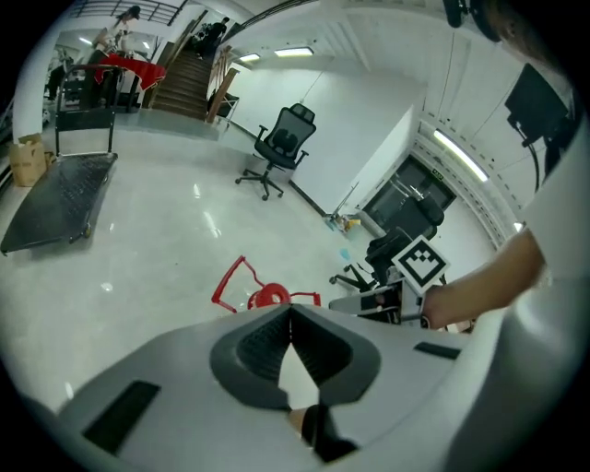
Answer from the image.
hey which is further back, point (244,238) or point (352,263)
point (352,263)
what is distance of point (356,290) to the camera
4.4 feet
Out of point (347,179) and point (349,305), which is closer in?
point (349,305)
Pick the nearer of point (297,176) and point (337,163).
point (337,163)
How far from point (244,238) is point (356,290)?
4.0 feet
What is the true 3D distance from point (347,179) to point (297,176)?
3.2 feet
